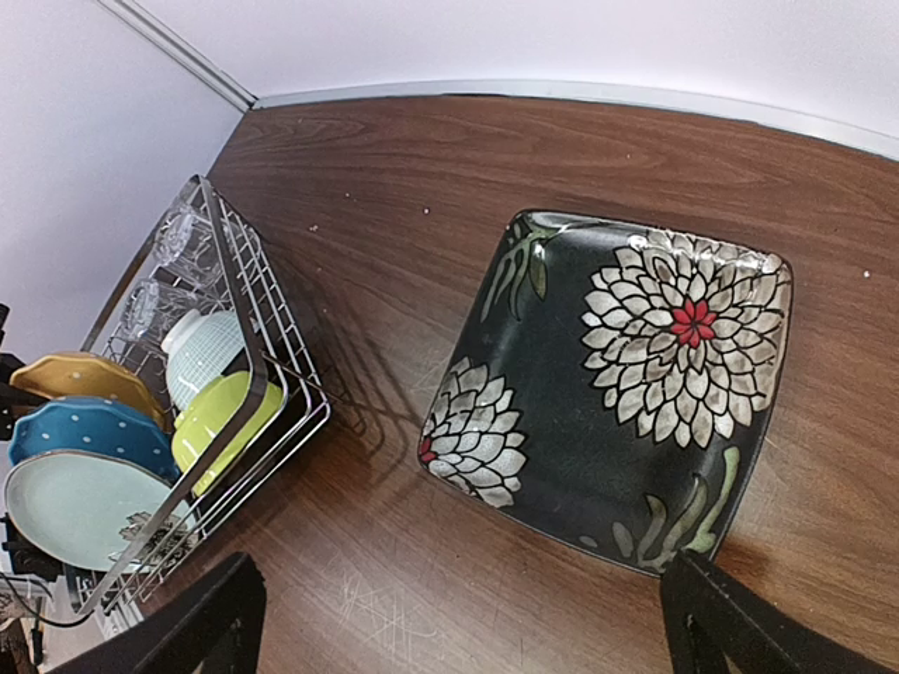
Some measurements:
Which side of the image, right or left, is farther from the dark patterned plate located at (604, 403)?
left

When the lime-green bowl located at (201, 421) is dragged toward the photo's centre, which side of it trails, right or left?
left

